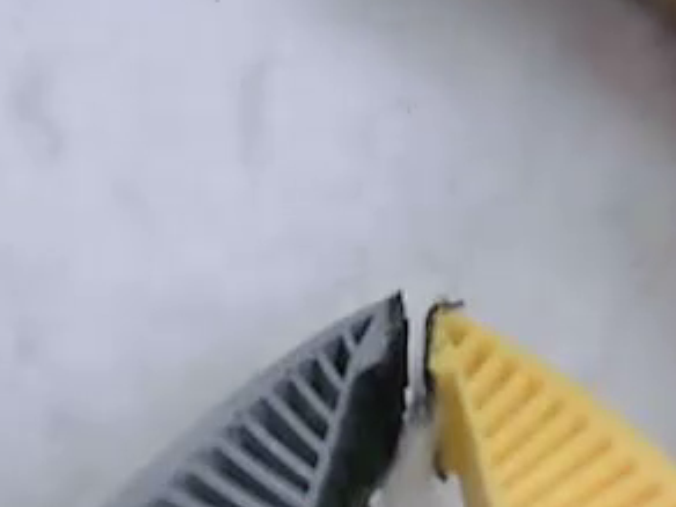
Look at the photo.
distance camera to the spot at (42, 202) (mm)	209
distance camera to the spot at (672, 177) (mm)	175
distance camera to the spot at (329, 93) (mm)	202
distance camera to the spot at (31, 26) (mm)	229
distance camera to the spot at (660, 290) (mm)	168
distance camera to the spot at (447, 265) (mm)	181
